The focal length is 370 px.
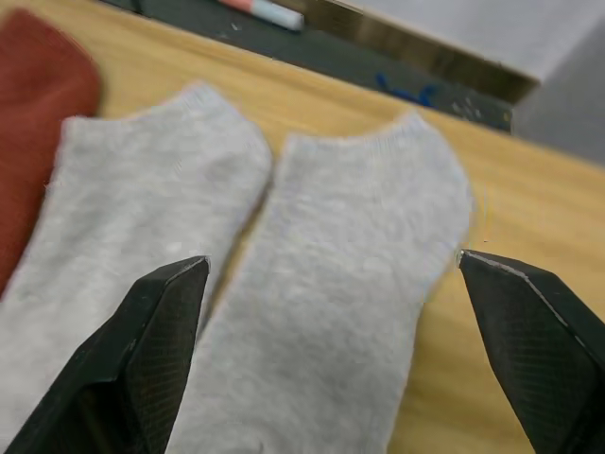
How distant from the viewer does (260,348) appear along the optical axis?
0.166m

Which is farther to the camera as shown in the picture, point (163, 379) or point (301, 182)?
point (301, 182)

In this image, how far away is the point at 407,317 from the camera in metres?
0.170

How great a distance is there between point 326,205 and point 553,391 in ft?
0.445

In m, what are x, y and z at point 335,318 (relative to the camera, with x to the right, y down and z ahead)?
(0.014, 0.044, 0.171)

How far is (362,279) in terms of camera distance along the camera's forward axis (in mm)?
178

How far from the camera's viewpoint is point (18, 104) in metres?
0.199

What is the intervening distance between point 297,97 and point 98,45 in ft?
0.403

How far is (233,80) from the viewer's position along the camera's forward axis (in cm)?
21.0

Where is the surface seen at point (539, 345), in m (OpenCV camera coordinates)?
(0.045, 0.023, 0.069)

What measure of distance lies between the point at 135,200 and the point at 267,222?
69 mm

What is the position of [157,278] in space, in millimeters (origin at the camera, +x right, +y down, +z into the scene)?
(-31, 12, 78)

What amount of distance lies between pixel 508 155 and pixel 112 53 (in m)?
0.235

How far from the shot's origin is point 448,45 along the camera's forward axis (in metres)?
0.975

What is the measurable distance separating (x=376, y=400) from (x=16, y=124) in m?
0.229

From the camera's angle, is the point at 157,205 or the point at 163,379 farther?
the point at 157,205

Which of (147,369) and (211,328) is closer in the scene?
(147,369)

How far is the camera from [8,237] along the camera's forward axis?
17.2cm

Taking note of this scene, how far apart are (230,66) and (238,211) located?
0.292ft

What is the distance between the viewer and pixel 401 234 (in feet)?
0.614

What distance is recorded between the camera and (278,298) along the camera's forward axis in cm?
17.3
